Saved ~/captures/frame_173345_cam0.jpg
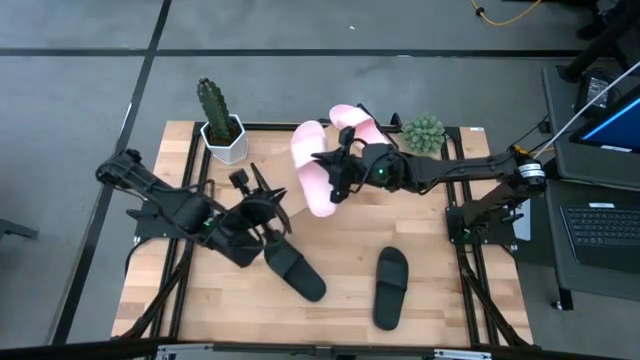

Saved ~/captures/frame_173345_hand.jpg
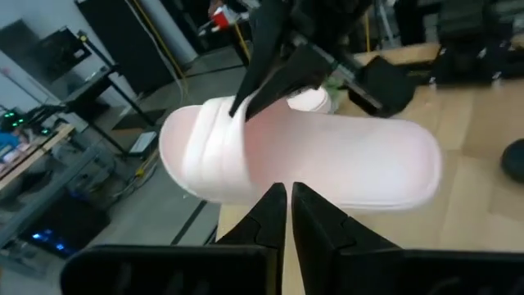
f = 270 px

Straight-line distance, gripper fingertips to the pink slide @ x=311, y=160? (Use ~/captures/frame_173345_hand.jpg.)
Distance from the claw tips to the pink slide @ x=311, y=160 is estimated at 4.4 in.
